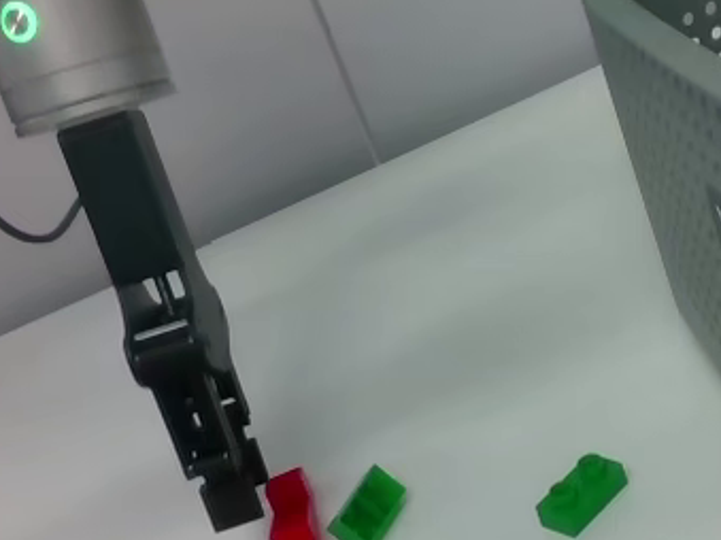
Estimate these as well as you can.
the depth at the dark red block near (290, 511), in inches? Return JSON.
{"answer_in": 19.3}
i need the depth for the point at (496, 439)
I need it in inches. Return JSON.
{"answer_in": 19.7}
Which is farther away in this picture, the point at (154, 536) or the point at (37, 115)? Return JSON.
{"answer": "point at (154, 536)"}
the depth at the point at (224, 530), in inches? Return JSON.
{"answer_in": 18.6}
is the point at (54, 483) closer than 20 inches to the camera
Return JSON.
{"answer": false}
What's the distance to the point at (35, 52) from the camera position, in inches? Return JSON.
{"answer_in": 16.1}
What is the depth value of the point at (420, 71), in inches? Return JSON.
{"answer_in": 31.8}
